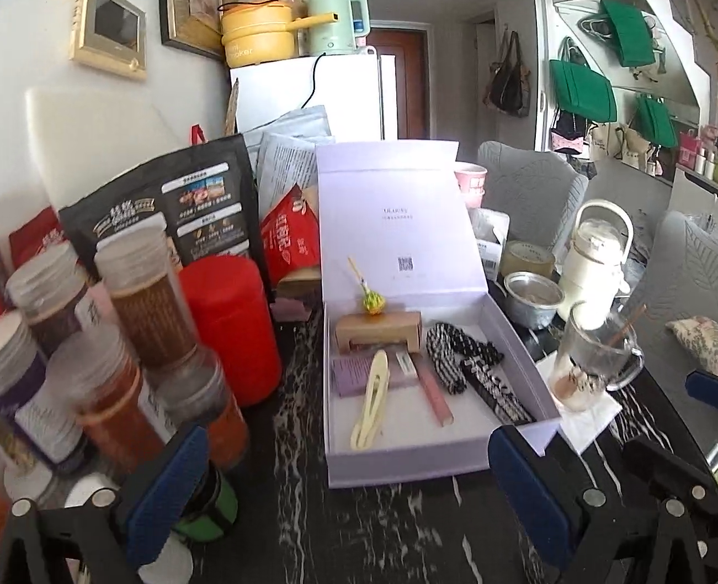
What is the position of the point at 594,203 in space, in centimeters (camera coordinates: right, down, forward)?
(33.0, -13.4, 38.2)

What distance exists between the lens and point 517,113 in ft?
6.007

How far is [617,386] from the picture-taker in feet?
1.025

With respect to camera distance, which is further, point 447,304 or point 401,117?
point 401,117

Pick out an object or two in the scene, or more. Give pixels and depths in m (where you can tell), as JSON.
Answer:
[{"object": "red canister", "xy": [230, 329], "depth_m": 0.297}, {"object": "black-and-white knitted band", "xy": [448, 356]}, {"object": "dark marbled table", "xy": [374, 561], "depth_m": 0.210}, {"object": "purple card", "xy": [356, 375], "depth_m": 0.368}, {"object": "lilac box", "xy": [403, 461], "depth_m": 0.257}, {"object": "yellow-green ornament", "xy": [374, 301], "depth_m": 0.408}]

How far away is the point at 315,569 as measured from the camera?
203 mm

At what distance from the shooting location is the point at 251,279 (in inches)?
12.36

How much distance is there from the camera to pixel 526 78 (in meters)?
1.659

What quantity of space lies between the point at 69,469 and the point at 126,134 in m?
0.486

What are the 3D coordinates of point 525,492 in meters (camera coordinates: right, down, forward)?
(0.048, 0.055, 0.075)

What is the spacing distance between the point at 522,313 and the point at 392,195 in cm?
25.5

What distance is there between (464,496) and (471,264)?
0.300 meters

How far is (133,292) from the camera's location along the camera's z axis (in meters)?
0.196

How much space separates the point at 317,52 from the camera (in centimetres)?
86.6

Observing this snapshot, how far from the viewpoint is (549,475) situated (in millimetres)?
70

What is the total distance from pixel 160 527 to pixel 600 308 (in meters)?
0.420

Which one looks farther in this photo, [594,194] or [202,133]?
[594,194]

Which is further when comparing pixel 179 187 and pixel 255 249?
pixel 255 249
